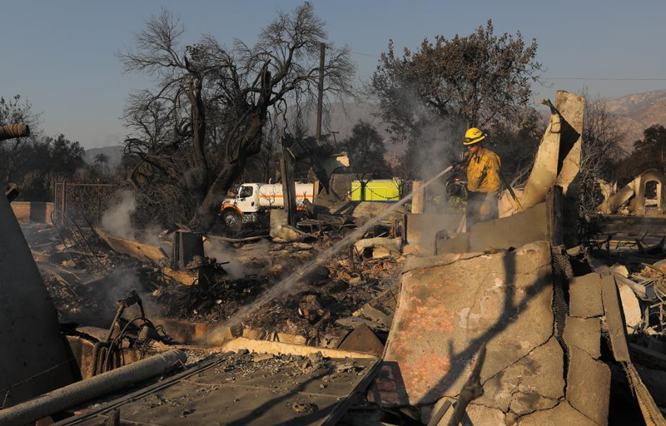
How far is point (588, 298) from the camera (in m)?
4.660
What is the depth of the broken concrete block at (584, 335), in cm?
444.1
